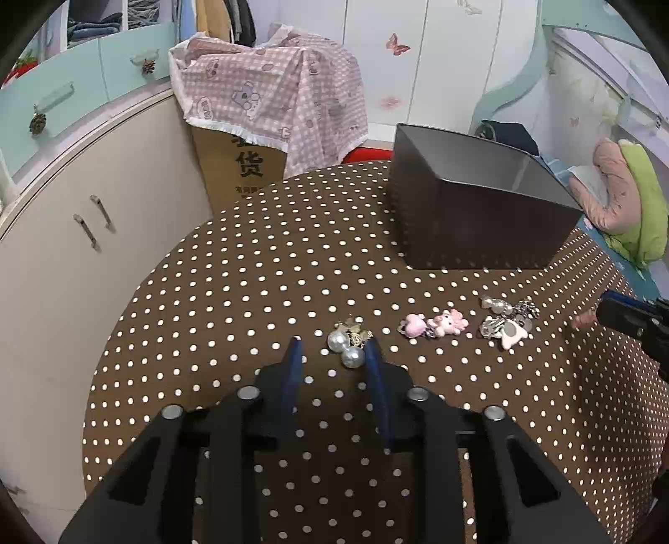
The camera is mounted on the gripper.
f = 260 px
At what distance from the camera does the pink charm at <435, 324> appear? ~0.136 m
Tell me the distance from the viewpoint to the checked cloth-covered carton at <267, 108>. ~0.582 m
Less than 0.52 m from the camera: is that where point <339, 102> is? Nope
Point <287, 475> — depth? ~0.091 m
Give the 3D distance separating the checked cloth-covered carton at <267, 108> and the pink charm at <435, 324>. ~0.711 m
Please report the distance between the lens and the dark grey box at <481, 217>. ~0.131 m
Estimate the camera's range to point <349, 142>. ~1.040 m
Compared to point <231, 315>, how much farther from the lens is point <376, 134>? ~0.991 m
